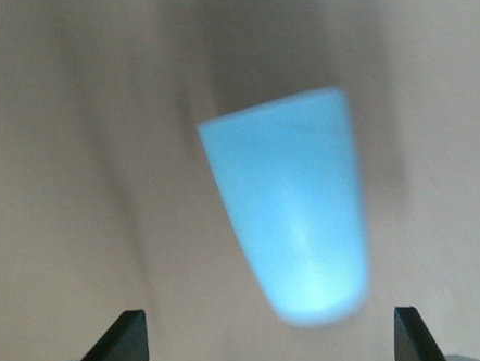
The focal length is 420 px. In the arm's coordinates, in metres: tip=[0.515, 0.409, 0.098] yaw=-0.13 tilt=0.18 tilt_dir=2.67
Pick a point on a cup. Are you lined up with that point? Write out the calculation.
Cup: at (291, 214)
Spot straight below the gripper: (289, 281)
Gap right in the image ≈ 0.003 m
Gap up in the image ≈ 0.034 m
Image right, in the arm's axes = (cos(yaw), sin(yaw)) = (cos(-0.13), sin(-0.13)) = (0.992, -0.130)
Image up, in the arm's axes = (-sin(yaw), cos(yaw)) = (0.130, 0.992)
Move = gap right · image right + gap up · image up = 0.003 · (0.992, -0.130) + 0.034 · (0.130, 0.992) = (0.007, 0.033) m
New position = tip + move = (0.515, 0.409) + (0.007, 0.033) = (0.522, 0.442) m
Distance to move = √(0.007² + 0.033²) = 0.034 m
Lined up (within 0.02 m)? 0.034 ≥ 0.02, so no
